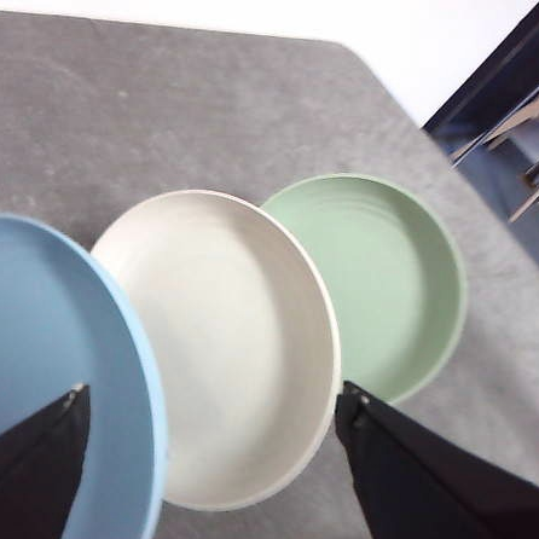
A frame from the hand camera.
**Question:** Which is closer, the green plate at [388, 260] or the blue plate at [9, 317], to the gripper fingertips?
**Answer:** blue plate

